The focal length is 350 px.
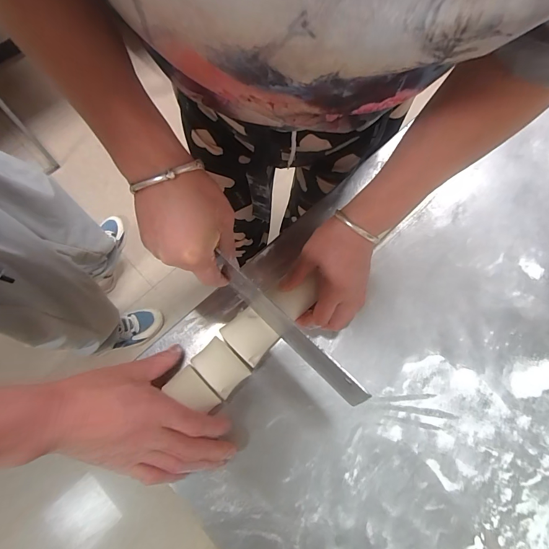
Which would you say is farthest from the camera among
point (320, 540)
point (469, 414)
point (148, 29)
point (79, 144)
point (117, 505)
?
point (79, 144)

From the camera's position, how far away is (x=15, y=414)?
26.1 centimetres

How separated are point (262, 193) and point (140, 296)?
0.84 metres

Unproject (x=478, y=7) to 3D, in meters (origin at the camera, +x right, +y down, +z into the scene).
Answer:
(0.078, -0.103, 0.133)

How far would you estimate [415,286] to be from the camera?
440 millimetres

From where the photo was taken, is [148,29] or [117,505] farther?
[117,505]

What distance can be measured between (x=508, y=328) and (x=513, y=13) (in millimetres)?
383

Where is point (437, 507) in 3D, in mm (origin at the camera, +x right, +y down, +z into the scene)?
(170, 243, 359)

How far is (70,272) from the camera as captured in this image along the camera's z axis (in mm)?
606

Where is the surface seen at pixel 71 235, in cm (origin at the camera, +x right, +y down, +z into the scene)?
(-46.6, -9.0, 79.4)

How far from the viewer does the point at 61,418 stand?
28.2 cm

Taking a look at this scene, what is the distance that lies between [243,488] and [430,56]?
1.296 feet

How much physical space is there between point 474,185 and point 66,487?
1328 millimetres

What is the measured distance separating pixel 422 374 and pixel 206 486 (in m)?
0.27

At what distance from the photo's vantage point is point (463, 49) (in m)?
0.15

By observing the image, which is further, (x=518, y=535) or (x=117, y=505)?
(x=117, y=505)

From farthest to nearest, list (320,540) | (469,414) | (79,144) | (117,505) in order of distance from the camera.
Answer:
(79,144)
(117,505)
(469,414)
(320,540)

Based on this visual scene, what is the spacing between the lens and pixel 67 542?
95.6cm

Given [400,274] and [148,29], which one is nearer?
[148,29]

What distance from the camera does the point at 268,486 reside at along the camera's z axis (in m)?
0.36

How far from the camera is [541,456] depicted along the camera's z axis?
37.6 centimetres

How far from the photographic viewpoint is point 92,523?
982 millimetres

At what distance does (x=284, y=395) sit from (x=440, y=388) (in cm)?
18.0
